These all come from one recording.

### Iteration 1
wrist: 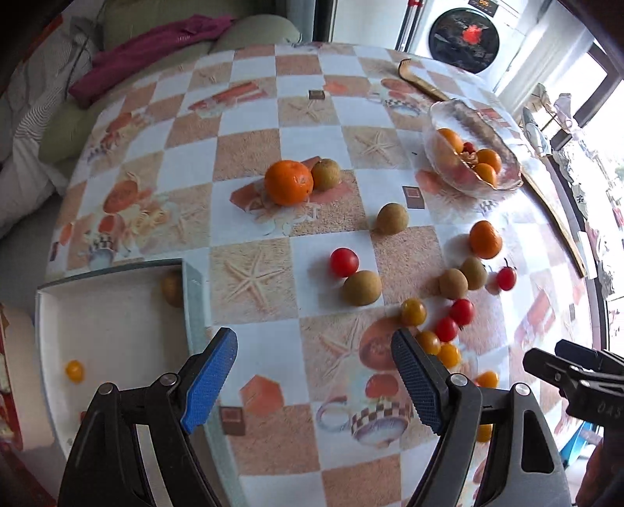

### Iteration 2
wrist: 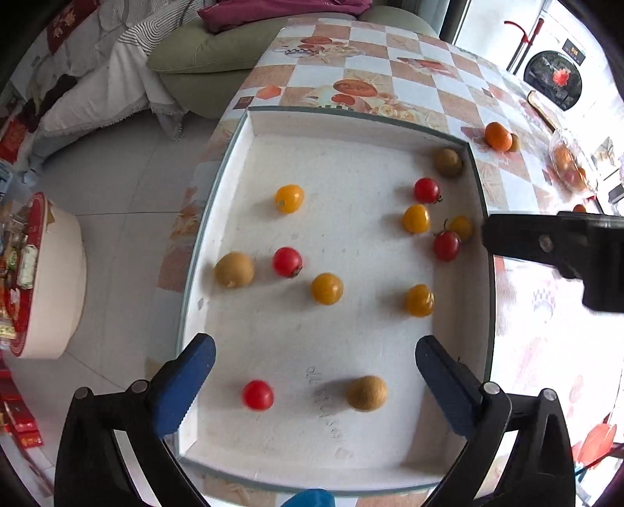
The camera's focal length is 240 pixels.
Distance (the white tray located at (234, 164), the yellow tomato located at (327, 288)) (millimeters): 126
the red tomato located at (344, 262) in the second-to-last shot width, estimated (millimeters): 22
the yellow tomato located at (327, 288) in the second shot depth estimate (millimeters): 151
